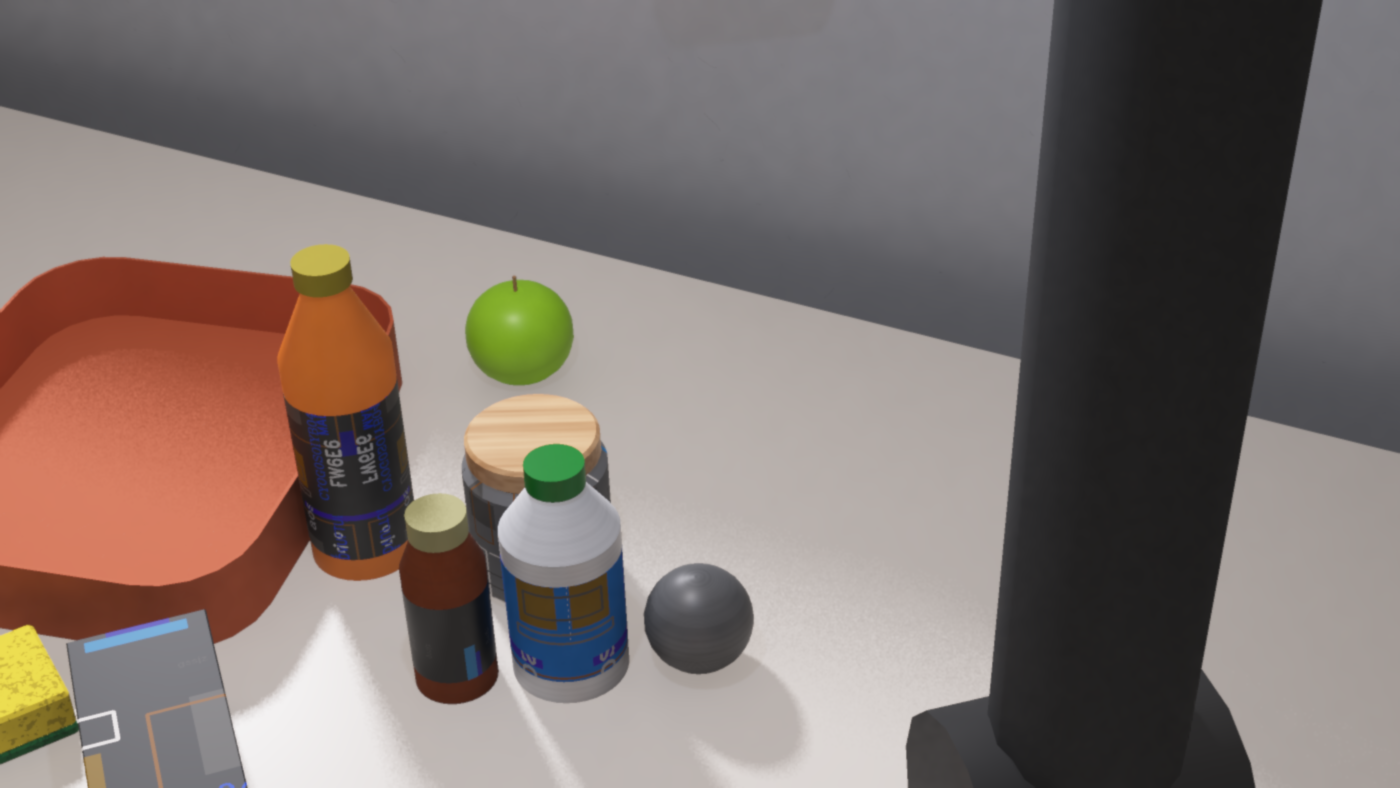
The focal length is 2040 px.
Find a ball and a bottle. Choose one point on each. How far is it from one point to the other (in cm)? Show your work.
Ball: at (698, 618), depth ~ 101.8 cm
Bottle: at (344, 421), depth ~ 105.7 cm
Offset across the image ~ 20.8 cm
Depth offset = 105.7 - 101.8 = 3.9 cm
Total distance = sqrt(offset across the image**2 + depth offset**2) = sqrt(20.8**2 + 3.9**2) = 21.2 cm
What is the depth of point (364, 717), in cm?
103.5
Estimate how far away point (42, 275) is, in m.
1.296
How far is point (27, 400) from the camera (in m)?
1.262
